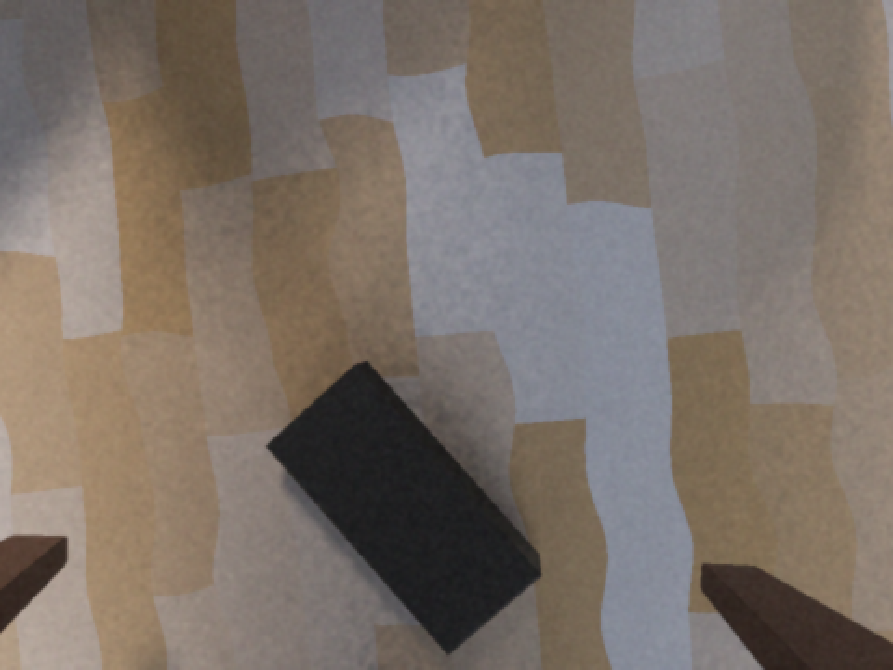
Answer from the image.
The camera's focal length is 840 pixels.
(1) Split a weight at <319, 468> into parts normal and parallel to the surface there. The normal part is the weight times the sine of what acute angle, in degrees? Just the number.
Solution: 90
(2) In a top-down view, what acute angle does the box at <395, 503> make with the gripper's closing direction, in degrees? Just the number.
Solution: 45
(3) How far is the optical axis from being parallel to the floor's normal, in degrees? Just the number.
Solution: 4
